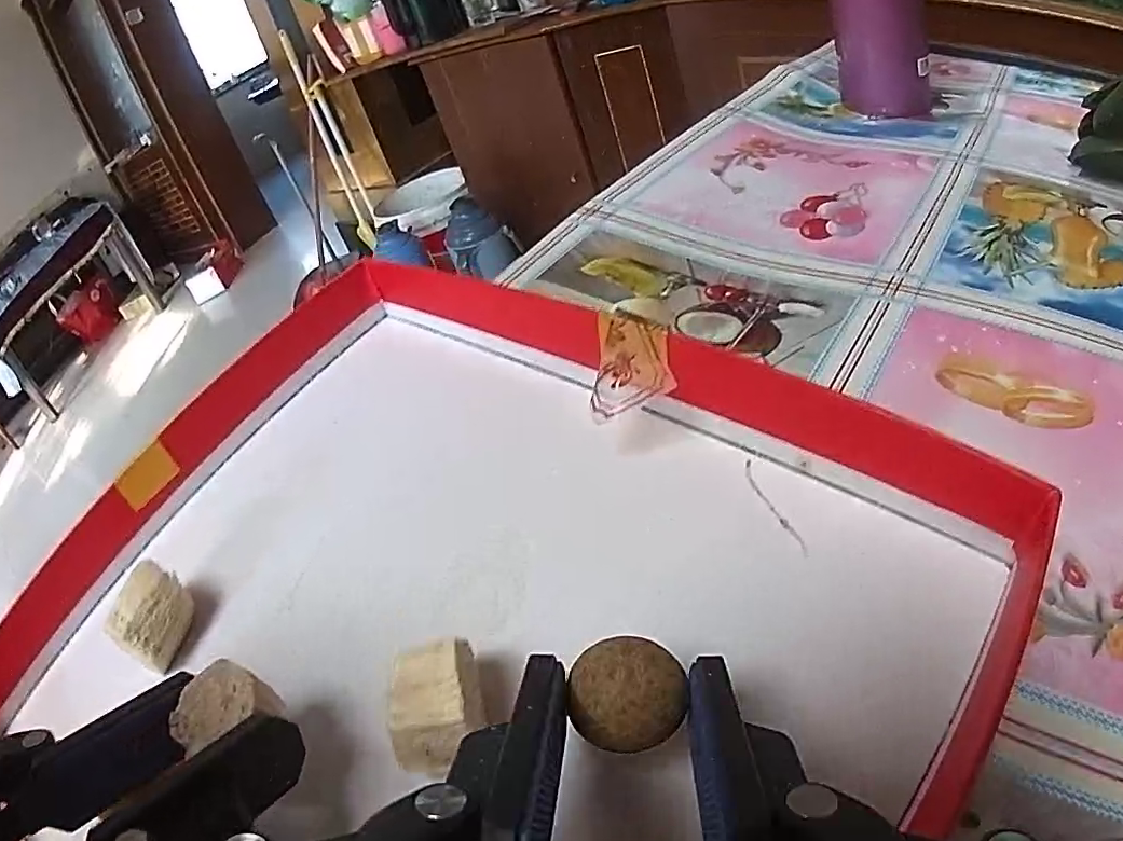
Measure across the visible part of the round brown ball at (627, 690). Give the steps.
Physical span ≈ 2.2 cm
Edge pixels: (627, 635), (627, 755)
Span in pixels = 755 − 635 = 120 px
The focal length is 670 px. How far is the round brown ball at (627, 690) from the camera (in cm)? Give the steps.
Distance from the camera = focal length × physical span ÷ span in pixels = 670 × 2.2 ÷ 120 = 12.3 cm
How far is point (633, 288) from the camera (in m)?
0.25
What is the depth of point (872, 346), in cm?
20.7
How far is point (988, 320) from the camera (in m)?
0.20
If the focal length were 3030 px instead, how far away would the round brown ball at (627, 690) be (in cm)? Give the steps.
Distance from the camera = focal length × physical span ÷ span in pixels = 3030 × 2.2 ÷ 120 = 55.6 cm
